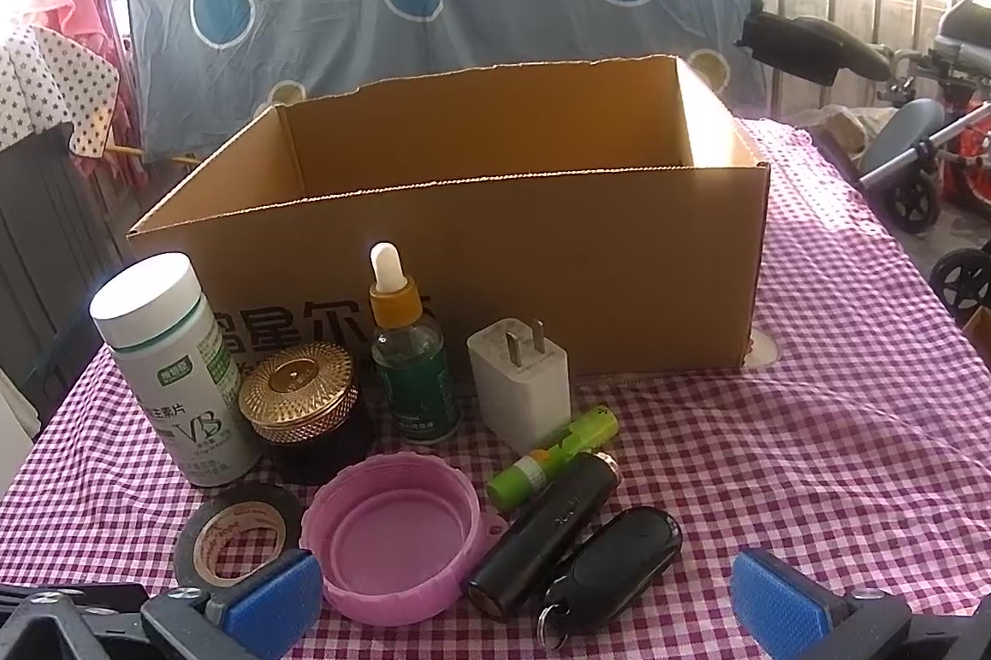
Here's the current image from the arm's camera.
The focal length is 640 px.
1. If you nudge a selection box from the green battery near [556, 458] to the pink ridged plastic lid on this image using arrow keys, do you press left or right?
Left
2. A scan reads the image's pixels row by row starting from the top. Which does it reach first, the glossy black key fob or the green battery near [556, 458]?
The green battery
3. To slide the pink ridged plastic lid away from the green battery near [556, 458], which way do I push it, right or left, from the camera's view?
Left
